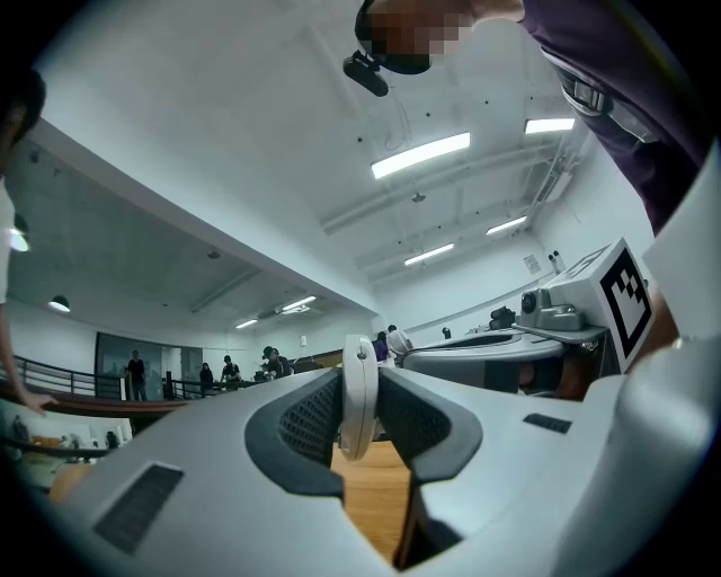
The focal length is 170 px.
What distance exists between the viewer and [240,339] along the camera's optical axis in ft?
19.90

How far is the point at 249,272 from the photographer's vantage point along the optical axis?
3914mm

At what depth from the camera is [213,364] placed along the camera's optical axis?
15.997 feet

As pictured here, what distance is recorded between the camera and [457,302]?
16.509 ft

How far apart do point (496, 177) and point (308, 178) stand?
174.11 inches

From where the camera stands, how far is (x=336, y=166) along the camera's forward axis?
2.55 metres

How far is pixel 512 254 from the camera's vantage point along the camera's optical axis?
4.82 metres

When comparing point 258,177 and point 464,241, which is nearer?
point 258,177

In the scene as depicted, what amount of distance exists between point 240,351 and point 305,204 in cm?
678.3

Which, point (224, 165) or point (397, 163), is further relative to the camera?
point (397, 163)

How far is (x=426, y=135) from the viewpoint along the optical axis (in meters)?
2.28

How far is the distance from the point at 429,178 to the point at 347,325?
4818mm

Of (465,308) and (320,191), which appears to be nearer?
(320,191)

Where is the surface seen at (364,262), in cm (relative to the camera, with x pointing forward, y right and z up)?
(500.3, 7.6, 71.6)

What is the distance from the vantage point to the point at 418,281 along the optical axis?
5534mm

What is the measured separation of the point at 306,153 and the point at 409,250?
3.84m

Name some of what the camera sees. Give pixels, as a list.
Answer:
- slim white remote control [357,394]

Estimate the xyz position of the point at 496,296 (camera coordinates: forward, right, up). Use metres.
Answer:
(4.710, 4.384, -0.357)
